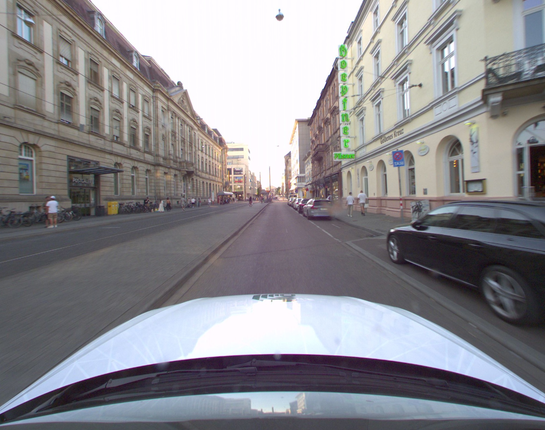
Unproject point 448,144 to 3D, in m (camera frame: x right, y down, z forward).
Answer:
(7.75, -3.08, 11.44)

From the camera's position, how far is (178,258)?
6172 millimetres

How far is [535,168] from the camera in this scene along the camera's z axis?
17252 mm

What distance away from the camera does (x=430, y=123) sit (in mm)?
11689

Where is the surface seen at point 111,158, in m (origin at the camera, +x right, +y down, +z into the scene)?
(-16.53, -5.75, 26.52)

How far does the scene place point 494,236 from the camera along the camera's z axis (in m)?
3.39

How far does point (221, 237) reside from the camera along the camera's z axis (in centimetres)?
947

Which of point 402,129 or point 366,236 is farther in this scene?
point 402,129

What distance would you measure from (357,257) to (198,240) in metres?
4.98

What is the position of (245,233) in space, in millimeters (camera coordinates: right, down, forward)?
(-1187, 755, 11669)

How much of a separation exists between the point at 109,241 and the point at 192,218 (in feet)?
33.7

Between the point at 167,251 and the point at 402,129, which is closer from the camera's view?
the point at 167,251

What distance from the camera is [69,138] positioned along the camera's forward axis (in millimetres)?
21006

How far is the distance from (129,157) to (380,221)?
1086 inches

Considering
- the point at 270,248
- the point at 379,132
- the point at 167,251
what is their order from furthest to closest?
1. the point at 379,132
2. the point at 270,248
3. the point at 167,251

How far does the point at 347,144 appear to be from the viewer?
76.2 feet

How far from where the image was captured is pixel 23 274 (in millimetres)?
4937

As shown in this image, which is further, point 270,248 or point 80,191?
point 80,191

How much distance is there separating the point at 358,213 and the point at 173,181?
3006cm

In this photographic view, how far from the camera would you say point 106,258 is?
20.3 feet

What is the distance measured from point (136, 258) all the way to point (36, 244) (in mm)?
6159

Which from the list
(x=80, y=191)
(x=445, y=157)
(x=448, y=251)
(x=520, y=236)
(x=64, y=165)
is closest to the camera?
(x=520, y=236)

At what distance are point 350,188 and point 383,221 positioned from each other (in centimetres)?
1275
